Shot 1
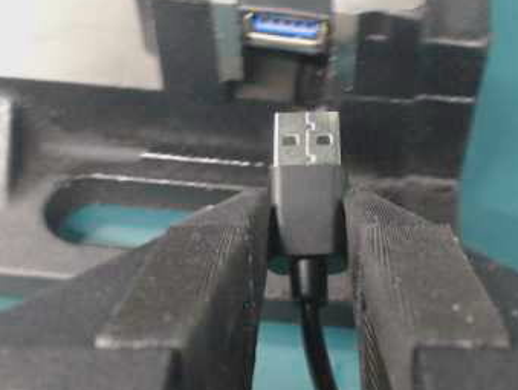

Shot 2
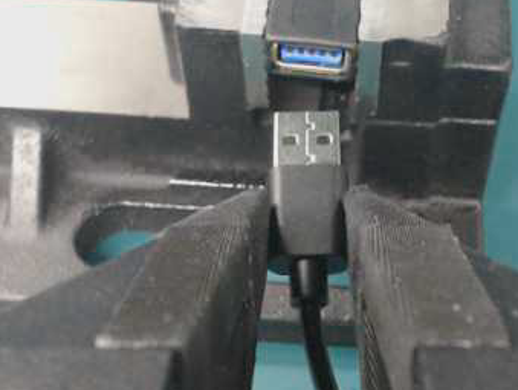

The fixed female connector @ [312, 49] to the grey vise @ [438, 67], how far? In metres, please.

0.026 meters

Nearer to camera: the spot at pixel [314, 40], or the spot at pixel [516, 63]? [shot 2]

The spot at pixel [314, 40]

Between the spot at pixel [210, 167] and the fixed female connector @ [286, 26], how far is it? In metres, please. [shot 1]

0.046 meters

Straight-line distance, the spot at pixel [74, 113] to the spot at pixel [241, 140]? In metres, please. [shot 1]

0.037 meters

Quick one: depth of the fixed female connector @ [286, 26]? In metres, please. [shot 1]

0.192 meters

